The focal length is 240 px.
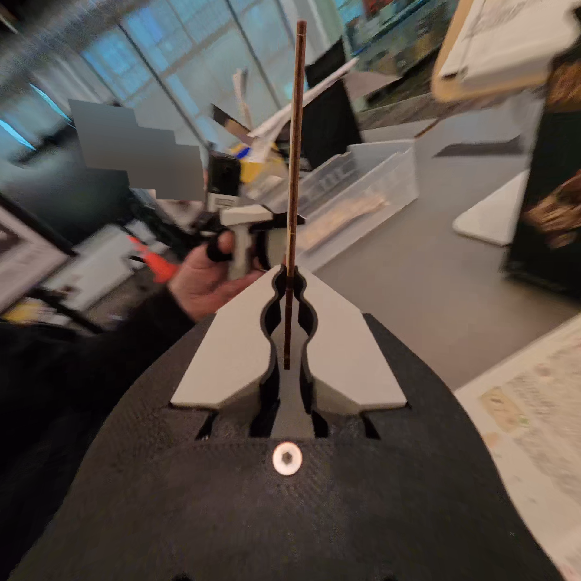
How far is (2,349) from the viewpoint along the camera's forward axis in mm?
278

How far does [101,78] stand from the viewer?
367.8 cm

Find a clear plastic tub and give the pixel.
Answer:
(361,185)

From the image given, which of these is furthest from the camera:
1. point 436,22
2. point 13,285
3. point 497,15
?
point 436,22

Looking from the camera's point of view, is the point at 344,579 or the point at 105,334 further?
the point at 105,334

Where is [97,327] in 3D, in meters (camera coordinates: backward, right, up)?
(-0.678, -0.536, -0.104)

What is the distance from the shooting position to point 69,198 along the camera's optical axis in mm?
3002

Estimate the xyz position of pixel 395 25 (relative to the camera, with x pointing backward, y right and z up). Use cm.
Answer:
(-392.7, 169.9, 426.8)

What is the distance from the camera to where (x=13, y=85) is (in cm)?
303.0

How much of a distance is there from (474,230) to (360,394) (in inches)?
14.61

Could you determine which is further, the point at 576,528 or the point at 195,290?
the point at 195,290

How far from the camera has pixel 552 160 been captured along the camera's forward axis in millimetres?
191

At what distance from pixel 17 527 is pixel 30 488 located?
0.089ft

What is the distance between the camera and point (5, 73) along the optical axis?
2.879 m

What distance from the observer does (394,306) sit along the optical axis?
31.7cm

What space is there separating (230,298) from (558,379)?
0.960 ft

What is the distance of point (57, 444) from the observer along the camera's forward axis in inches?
9.56

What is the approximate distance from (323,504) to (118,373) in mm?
370
